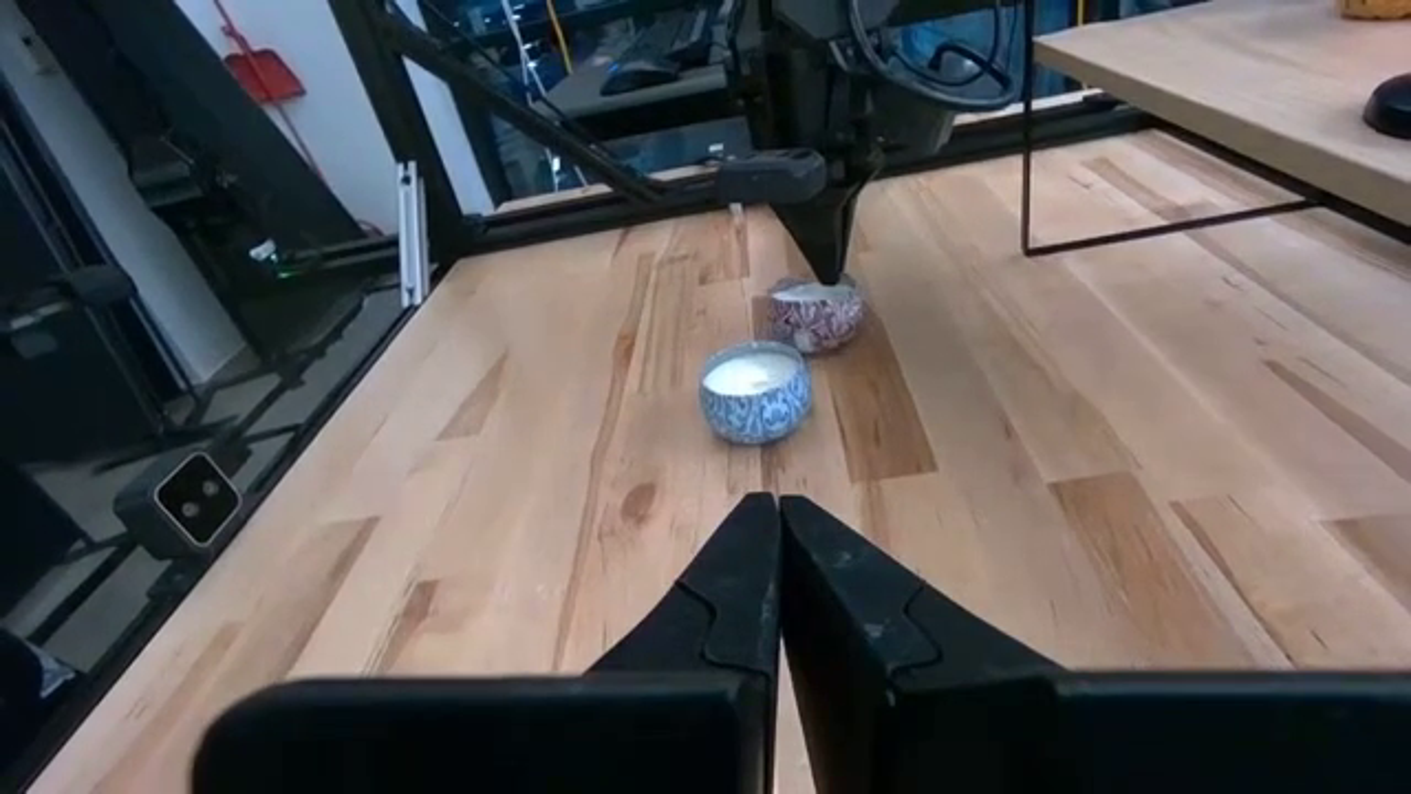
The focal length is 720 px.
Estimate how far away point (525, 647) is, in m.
0.31
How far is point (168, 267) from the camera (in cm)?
265.2
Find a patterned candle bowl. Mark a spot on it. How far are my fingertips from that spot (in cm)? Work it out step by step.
Where the fingertips would meet: at (788, 521), depth ≈ 10.9 cm
Patterned candle bowl: at (757, 382), depth ≈ 40.0 cm
Ahead = object depth − fingertip depth = 40.0 − 10.9 = 29.1 cm
Right of the fingertips ≈ 1.1 cm
Down from the fingertips ≈ -2.8 cm
Total distance = √(ahead² + right² + down²) = √(29.1² + 1.1² + (-2.8)²) = 29.3 cm
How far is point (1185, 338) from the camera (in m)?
0.40
